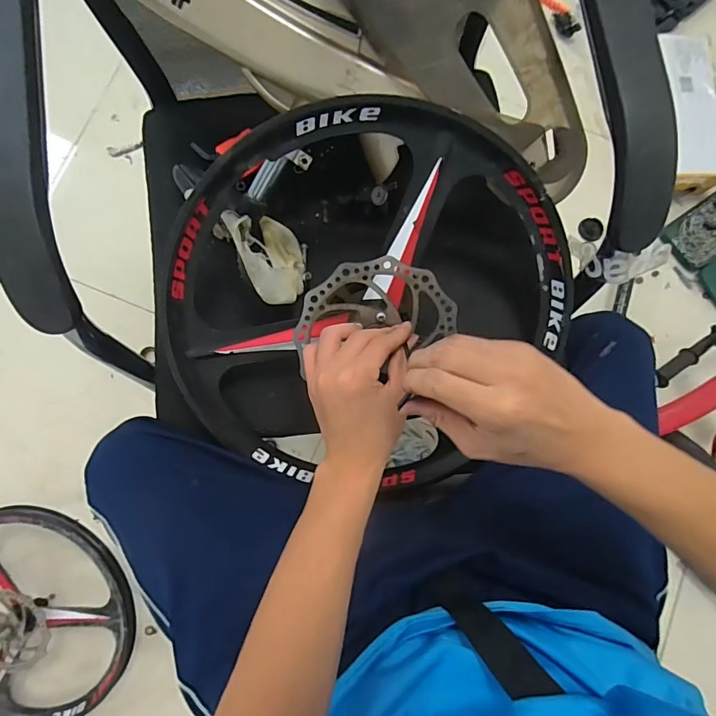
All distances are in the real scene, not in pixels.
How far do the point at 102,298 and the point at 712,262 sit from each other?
1.391m

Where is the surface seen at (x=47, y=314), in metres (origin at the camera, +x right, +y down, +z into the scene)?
(-0.246, -0.035, 0.352)

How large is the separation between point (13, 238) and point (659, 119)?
498 mm

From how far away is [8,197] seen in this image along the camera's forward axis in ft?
1.073

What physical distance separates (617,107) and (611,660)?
45.8cm

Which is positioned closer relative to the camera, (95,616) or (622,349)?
(622,349)

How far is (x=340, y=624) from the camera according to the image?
32.0cm

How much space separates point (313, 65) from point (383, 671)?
1.797ft

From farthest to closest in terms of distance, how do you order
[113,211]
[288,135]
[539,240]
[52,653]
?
[113,211] → [52,653] → [539,240] → [288,135]

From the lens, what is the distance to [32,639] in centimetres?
80.2

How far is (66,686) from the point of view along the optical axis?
89.1 centimetres

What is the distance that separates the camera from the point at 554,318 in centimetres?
47.2

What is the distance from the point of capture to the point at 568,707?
0.937 feet

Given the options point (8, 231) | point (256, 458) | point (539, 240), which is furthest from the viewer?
point (256, 458)

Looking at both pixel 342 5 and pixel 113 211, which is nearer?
pixel 342 5

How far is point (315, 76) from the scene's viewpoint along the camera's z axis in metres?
0.423

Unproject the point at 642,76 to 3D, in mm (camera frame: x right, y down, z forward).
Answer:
(221, -219, 344)

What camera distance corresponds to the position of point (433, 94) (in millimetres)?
414

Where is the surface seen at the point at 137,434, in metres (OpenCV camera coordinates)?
(-0.240, 0.084, 0.484)

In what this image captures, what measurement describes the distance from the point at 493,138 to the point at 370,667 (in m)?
0.479

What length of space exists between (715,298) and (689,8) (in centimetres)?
72.7

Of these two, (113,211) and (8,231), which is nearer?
(8,231)

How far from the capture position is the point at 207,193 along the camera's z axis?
0.398 m
